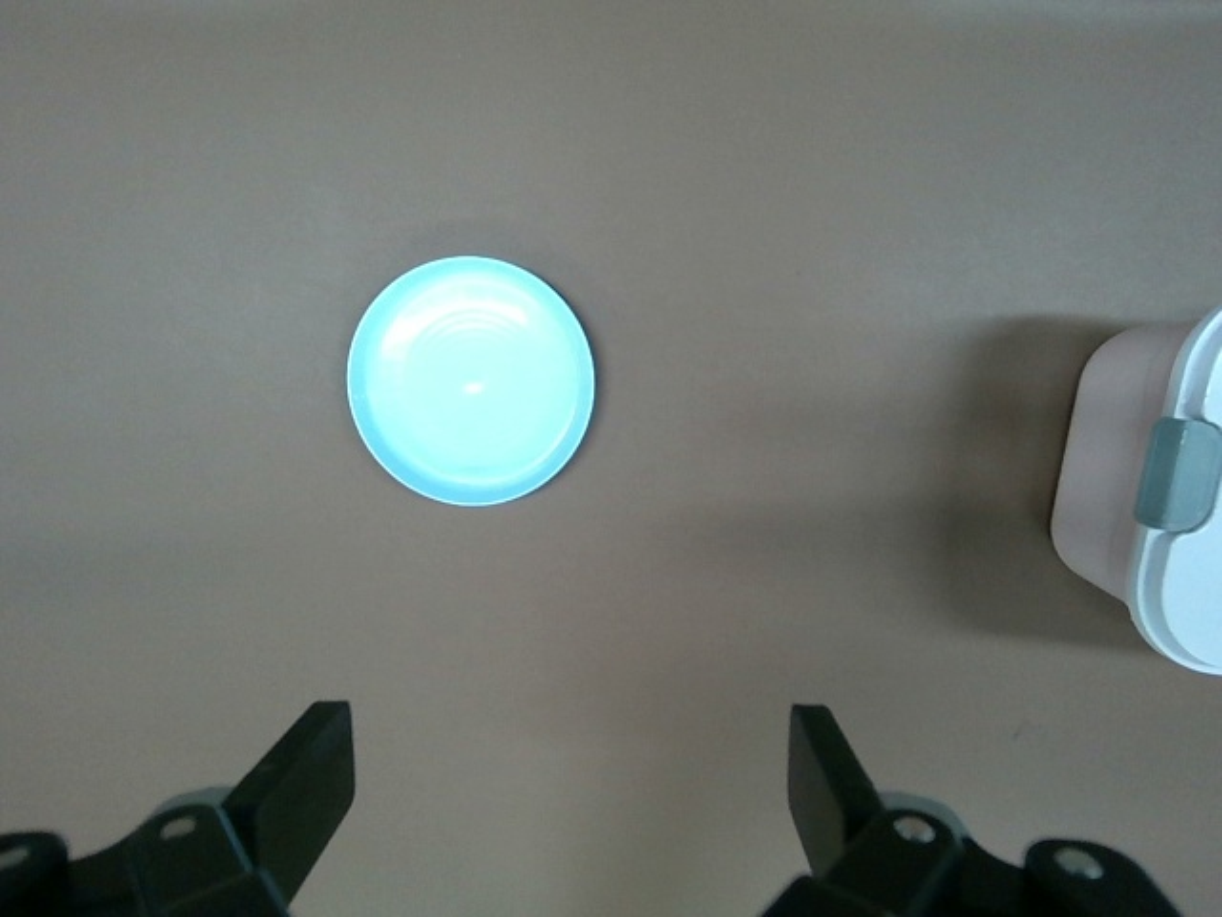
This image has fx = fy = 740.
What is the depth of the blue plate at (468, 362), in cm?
55.4
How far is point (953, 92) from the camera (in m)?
0.538
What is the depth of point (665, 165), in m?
0.547
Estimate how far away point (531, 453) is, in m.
0.574
